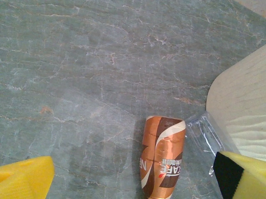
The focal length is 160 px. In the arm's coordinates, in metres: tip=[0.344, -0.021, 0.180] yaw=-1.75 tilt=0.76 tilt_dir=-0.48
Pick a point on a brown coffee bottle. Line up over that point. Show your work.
Brown coffee bottle: pixel (163, 157)
Going straight down, the gripper lands at: (105, 151)
Error right in the image ≈ 0.070 m
Error up in the image ≈ -0.008 m
Image right, in the arm's axes = (cos(yaw), sin(yaw)) = (cos(-1.75), sin(-1.75)) = (-0.178, -0.984)
Image up, in the arm's axes = (-sin(yaw), cos(yaw)) = (0.984, -0.178)
Move = error right × image right + error up × image up = 0.070 × (-0.178, -0.984) + (-0.008) × (0.984, -0.178) = (-0.020, -0.067) m
Target = tip + move = (0.344, -0.021) + (-0.020, -0.067) = (0.324, -0.088) m
Distance to move = √((-0.020)² + (-0.067)²) = 0.070 m
Lined up already (within 0.02 m)? 0.070 ≥ 0.02, so no
